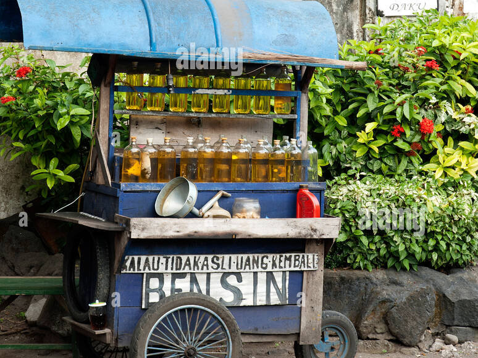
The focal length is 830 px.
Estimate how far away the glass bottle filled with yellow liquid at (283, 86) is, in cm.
594.9
